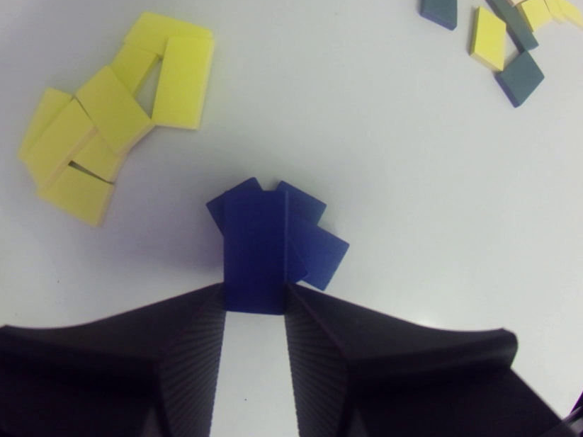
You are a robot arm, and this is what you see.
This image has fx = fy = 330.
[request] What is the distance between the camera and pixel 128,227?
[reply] 13.0 cm
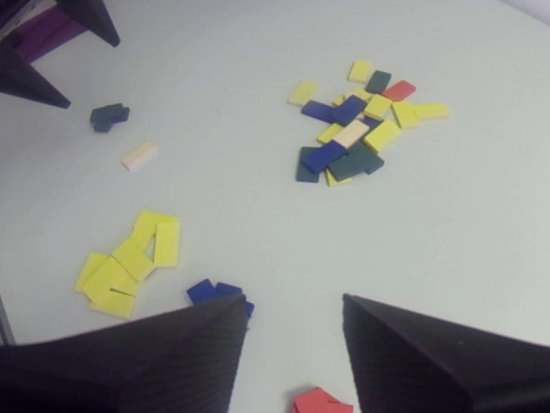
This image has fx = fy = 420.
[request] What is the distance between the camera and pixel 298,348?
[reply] 30.2 cm
